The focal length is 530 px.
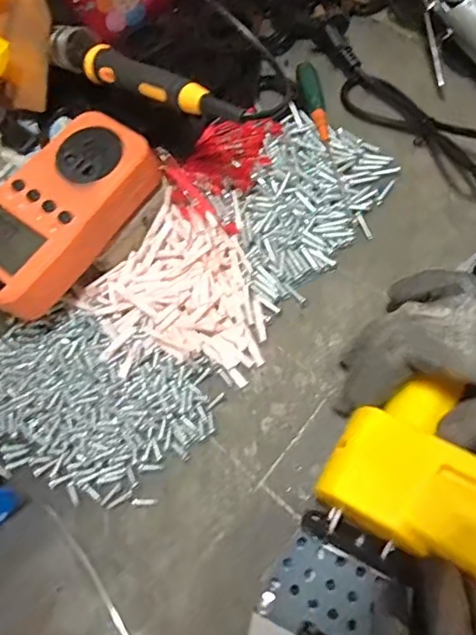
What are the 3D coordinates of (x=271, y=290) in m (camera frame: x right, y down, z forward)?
(0.023, -0.019, 0.342)

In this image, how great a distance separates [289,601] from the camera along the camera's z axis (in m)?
0.259

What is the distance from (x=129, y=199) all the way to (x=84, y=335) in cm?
9.0

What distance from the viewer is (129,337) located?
346 mm

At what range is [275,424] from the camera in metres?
0.319

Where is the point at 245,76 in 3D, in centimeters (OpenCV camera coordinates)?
(0.6, -18.1, 38.2)

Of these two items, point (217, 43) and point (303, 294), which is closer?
point (303, 294)

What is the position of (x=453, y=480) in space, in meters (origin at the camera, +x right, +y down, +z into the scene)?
(0.098, 0.074, 0.237)

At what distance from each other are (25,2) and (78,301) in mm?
205

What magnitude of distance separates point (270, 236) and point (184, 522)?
18.0 cm

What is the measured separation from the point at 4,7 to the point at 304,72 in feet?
0.689

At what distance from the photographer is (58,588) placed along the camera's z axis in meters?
0.308

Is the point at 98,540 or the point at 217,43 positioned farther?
the point at 217,43

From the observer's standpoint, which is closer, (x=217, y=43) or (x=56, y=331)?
(x=56, y=331)

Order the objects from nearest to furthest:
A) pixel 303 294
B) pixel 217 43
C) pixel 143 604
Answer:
pixel 143 604 → pixel 303 294 → pixel 217 43

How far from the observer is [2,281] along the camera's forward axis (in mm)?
306

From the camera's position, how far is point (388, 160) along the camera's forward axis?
1.191 ft

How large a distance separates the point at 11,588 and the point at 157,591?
8.1cm

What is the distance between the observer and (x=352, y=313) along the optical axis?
0.332 meters

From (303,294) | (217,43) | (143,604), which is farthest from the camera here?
(217,43)

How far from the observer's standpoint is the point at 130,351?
34.3 centimetres

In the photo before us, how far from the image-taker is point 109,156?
32.3cm

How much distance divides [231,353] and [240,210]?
9.8 centimetres
